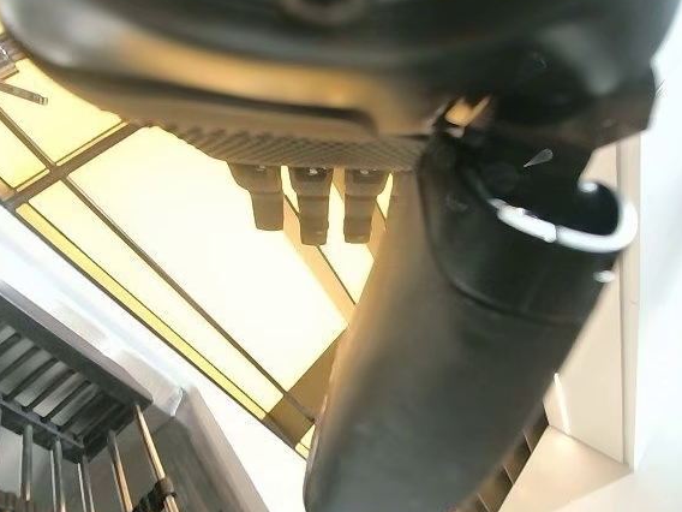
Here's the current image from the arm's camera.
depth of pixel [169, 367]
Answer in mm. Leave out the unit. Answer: 517
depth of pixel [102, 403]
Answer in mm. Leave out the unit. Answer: 424
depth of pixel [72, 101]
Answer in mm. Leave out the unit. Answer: 487
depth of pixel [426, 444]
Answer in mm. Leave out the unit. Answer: 64
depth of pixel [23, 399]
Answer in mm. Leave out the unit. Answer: 377
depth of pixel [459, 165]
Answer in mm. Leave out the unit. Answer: 49
